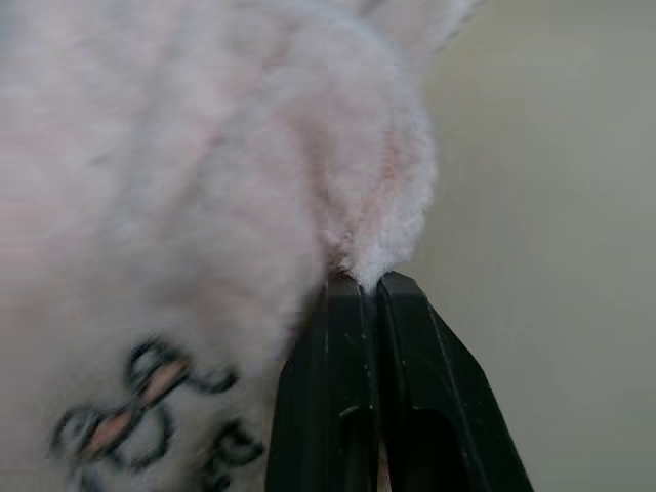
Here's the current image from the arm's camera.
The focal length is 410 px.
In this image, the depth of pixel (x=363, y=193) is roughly 9.2 centimetres.
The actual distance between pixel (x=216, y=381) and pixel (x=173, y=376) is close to 0.9 centimetres.
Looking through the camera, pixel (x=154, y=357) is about 7.9 centimetres away.
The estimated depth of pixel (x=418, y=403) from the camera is 6.0 centimetres.
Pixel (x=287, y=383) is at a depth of 6.5 centimetres.
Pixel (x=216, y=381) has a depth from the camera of 7.7 centimetres.
